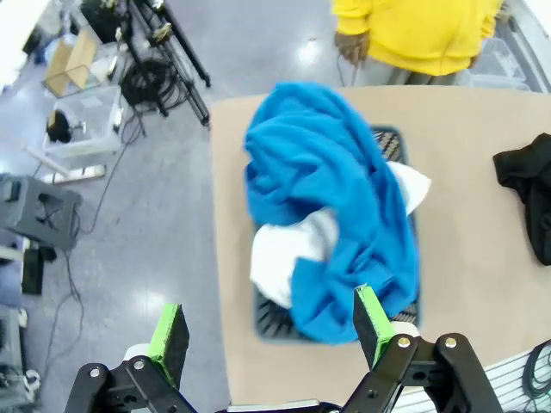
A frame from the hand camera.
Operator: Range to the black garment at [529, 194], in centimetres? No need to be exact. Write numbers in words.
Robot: forty-seven centimetres
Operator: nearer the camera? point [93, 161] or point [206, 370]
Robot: point [206, 370]
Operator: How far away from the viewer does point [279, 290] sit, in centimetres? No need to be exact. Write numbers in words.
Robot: thirty-nine centimetres
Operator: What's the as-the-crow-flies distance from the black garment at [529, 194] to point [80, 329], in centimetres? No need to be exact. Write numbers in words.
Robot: one hundred eighty-nine centimetres
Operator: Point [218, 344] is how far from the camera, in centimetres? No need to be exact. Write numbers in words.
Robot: one hundred thirty centimetres
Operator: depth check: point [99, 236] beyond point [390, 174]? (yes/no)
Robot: yes
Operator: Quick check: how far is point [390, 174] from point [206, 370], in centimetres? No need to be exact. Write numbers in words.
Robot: one hundred twenty-seven centimetres
